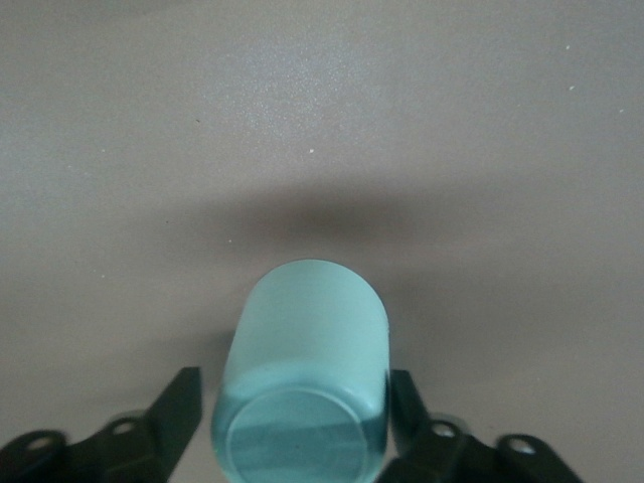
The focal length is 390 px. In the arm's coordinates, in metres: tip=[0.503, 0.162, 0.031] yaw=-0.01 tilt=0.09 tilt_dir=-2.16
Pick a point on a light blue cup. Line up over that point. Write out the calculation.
Light blue cup: pixel (300, 415)
Going straight down, the gripper lands at: (298, 384)
Error right in the image: about 0.006 m
Error up in the image: about 0.018 m (measured in the arm's xy plane; from this camera angle, the point appears below the landing spot)
Image right, in the arm's axes = (cos(yaw), sin(yaw)) = (cos(-0.01), sin(-0.01)) = (1.000, -0.010)
Image up, in the arm's axes = (-sin(yaw), cos(yaw)) = (0.010, 1.000)
Move = error right * image right + error up * image up = 0.006 * (1.000, -0.010) + 0.018 * (0.010, 1.000) = (0.006, 0.018) m
Target = tip + move = (0.503, 0.162) + (0.006, 0.018) = (0.509, 0.180) m
Length of the move = sqrt(0.006^2 + 0.018^2) = 0.019 m
Lined up before moving (within 0.02 m)? 0.019 < 0.02, so yes
